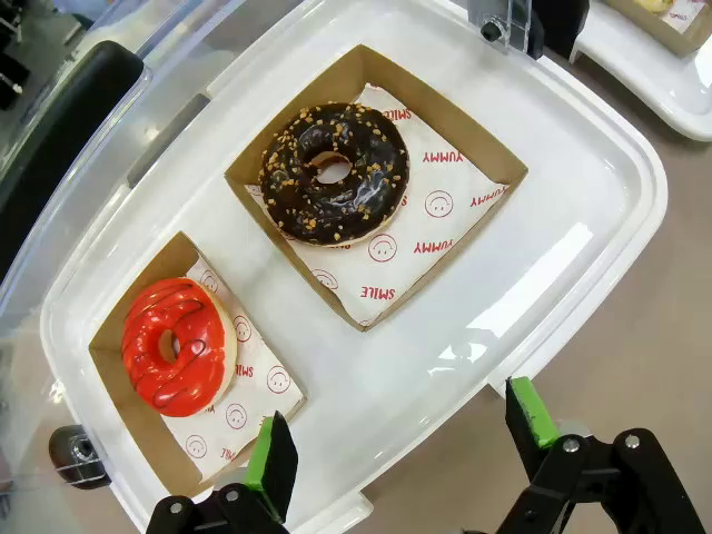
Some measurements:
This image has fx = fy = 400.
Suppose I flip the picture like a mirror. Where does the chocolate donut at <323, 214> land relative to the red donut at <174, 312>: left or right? left
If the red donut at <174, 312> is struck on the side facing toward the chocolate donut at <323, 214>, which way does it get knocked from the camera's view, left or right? left
